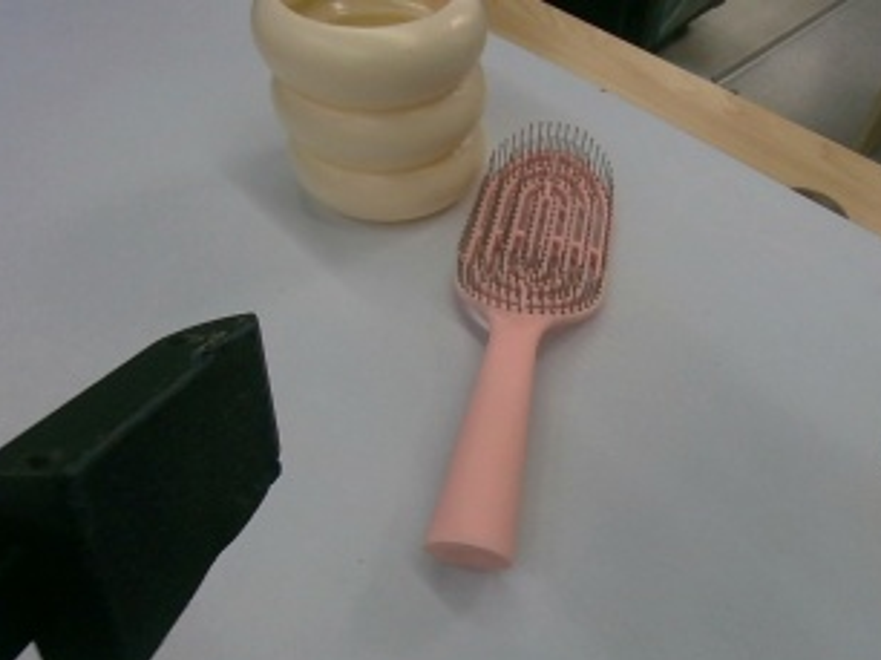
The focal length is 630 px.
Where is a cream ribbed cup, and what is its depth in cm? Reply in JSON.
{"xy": [369, 61], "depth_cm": 25.1}
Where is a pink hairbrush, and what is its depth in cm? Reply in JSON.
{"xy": [536, 237], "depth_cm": 30.9}
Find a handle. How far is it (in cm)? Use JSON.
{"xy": [473, 528], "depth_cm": 20.2}
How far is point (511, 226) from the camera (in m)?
0.315
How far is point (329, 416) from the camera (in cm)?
25.4
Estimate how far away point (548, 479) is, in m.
0.244
